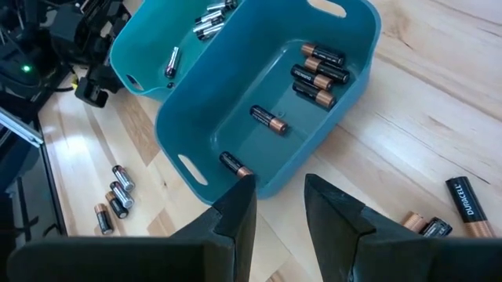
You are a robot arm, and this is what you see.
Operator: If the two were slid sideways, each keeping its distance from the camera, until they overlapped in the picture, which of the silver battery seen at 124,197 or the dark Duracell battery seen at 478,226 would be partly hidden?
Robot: The silver battery
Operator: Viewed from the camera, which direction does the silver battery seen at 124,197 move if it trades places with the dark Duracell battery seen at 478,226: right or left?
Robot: Right
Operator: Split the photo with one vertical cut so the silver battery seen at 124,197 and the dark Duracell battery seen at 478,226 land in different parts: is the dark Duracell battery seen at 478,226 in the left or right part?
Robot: Right
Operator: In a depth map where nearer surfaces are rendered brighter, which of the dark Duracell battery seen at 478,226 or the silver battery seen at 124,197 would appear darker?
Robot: The silver battery
